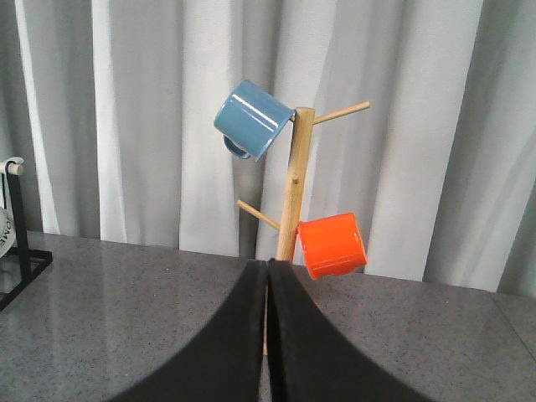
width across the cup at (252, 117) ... 0.067 m
